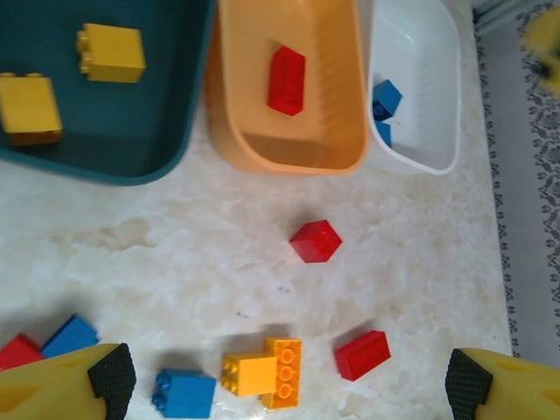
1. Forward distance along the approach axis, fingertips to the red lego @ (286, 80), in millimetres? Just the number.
348
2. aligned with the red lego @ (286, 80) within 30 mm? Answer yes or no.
no
